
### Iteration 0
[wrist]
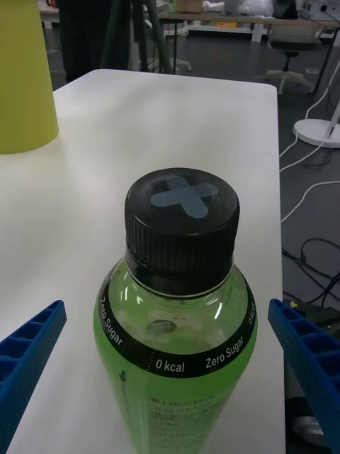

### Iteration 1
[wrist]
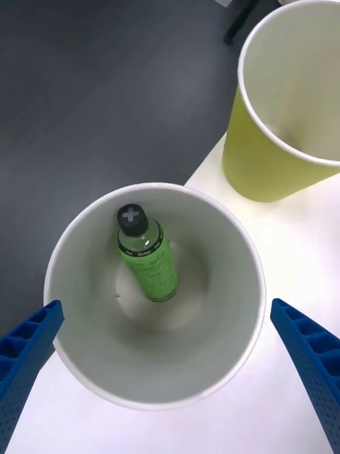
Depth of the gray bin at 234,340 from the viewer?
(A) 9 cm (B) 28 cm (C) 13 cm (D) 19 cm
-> B
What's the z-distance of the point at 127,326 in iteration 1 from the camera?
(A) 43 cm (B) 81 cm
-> A
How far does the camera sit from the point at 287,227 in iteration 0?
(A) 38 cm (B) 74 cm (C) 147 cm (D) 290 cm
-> C
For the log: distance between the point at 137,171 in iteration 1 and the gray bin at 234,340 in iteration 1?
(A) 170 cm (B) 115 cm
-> B
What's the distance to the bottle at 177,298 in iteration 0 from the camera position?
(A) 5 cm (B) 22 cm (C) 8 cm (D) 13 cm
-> C
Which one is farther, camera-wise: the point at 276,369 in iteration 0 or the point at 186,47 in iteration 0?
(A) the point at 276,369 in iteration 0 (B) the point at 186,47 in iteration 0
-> B
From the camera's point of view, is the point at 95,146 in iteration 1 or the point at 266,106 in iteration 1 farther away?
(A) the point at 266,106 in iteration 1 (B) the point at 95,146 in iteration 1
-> B
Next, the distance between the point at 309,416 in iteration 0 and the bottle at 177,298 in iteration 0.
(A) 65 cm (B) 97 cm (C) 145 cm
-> A
